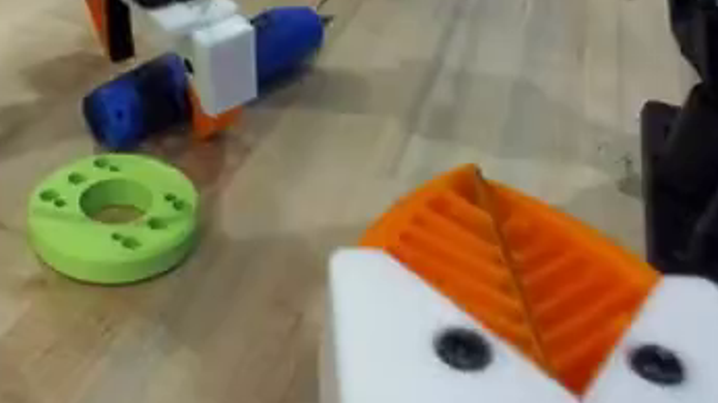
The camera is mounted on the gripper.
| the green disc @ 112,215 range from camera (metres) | 0.403 |
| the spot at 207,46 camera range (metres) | 0.384 |
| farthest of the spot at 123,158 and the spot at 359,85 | spot at 359,85 |
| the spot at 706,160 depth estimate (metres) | 0.476 |
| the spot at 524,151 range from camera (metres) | 0.527 |
